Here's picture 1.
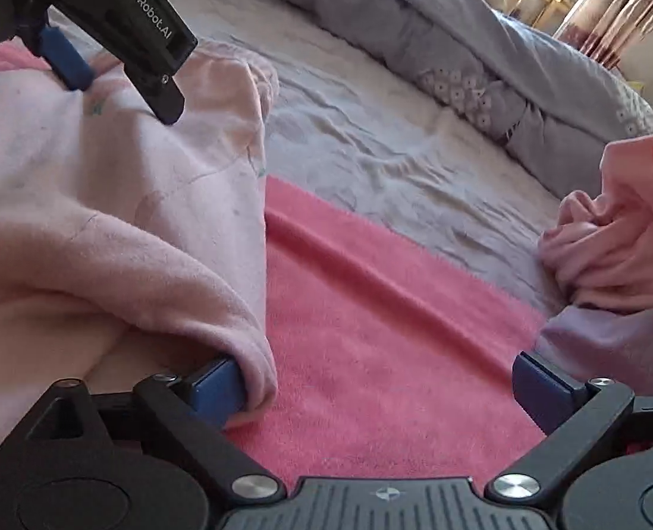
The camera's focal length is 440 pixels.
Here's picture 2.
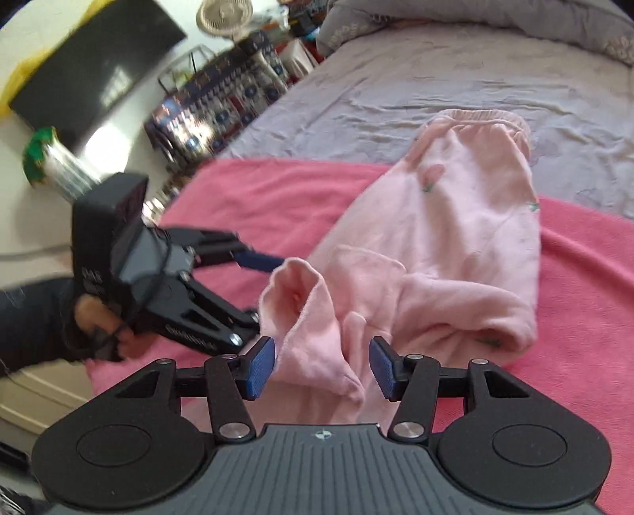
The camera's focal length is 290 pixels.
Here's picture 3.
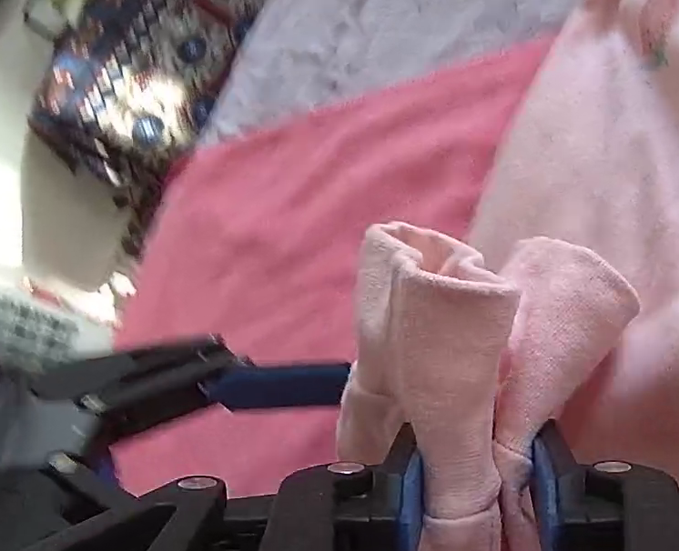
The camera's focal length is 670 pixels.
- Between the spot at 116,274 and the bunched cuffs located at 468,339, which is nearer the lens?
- The bunched cuffs located at 468,339
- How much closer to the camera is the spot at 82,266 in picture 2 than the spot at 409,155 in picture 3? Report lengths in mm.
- 183 mm
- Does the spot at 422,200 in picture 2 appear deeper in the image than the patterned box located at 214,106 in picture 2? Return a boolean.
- False
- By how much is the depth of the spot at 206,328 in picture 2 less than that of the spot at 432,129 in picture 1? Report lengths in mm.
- 365 mm
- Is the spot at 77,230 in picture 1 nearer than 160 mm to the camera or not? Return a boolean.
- True
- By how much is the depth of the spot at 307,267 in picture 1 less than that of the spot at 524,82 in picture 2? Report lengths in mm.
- 66 mm
